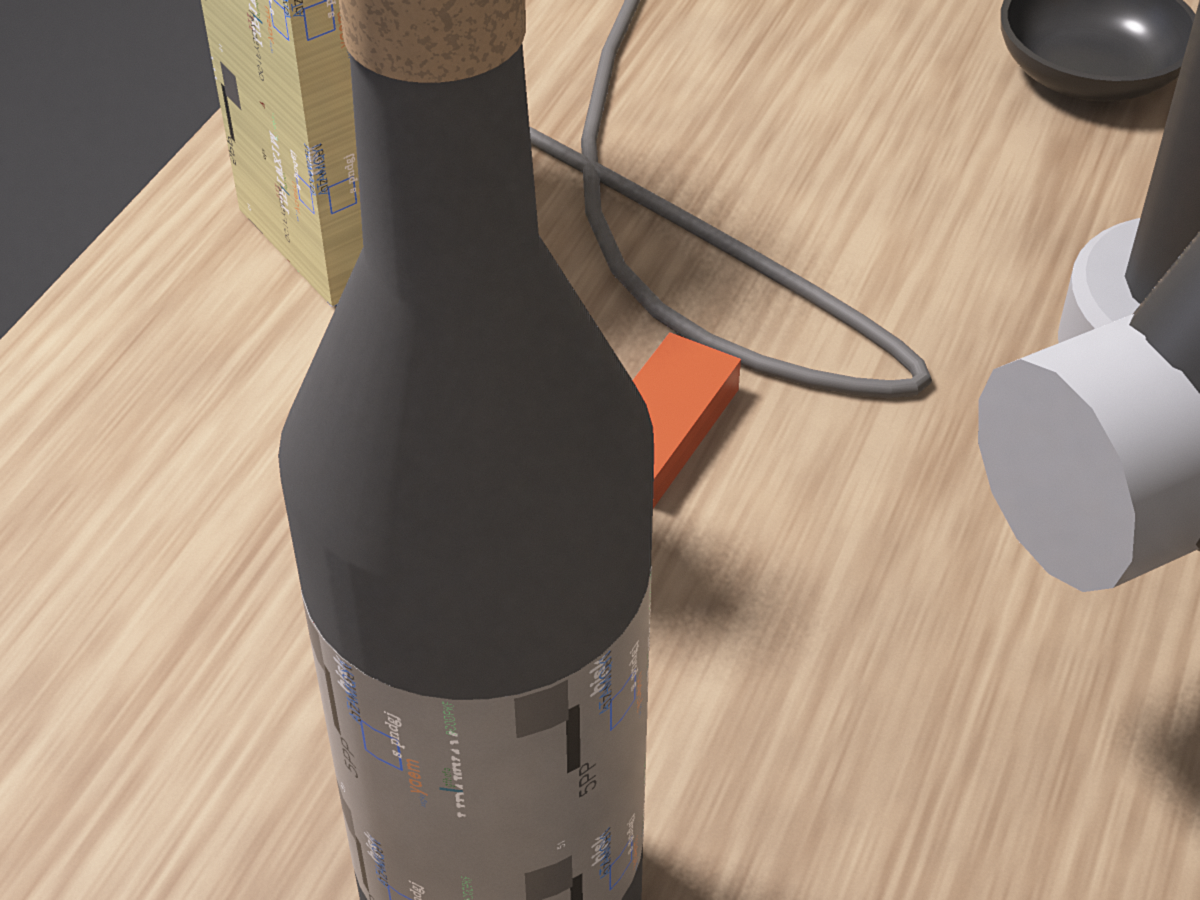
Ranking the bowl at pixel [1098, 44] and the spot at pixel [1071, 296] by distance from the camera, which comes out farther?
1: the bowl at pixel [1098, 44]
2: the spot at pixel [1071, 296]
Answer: 1
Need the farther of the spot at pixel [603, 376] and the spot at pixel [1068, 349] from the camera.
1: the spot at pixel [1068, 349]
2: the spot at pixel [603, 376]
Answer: 1
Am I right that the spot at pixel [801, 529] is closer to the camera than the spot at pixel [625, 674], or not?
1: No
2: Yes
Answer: 1
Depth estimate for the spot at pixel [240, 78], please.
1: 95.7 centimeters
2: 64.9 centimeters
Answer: 2
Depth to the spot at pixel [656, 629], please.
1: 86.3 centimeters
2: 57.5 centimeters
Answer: 2
